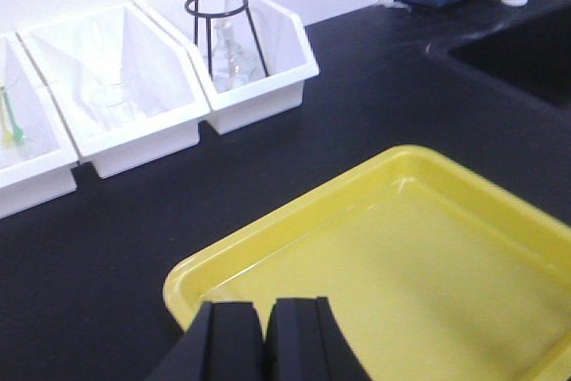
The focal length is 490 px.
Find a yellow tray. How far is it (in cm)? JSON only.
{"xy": [456, 286], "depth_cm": 43.6}
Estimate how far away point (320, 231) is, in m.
0.490
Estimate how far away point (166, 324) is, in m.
0.423
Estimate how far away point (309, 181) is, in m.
0.550
